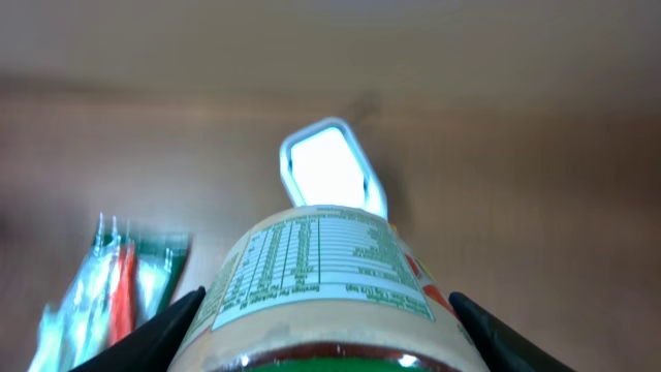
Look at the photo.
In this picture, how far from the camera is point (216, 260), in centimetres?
42.9 cm
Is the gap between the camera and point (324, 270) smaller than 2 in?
no
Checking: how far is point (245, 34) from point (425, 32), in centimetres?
20.8 cm
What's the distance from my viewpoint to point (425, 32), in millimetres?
363 mm
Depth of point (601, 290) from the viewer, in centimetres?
36.2 cm
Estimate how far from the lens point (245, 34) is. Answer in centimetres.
39.9 cm
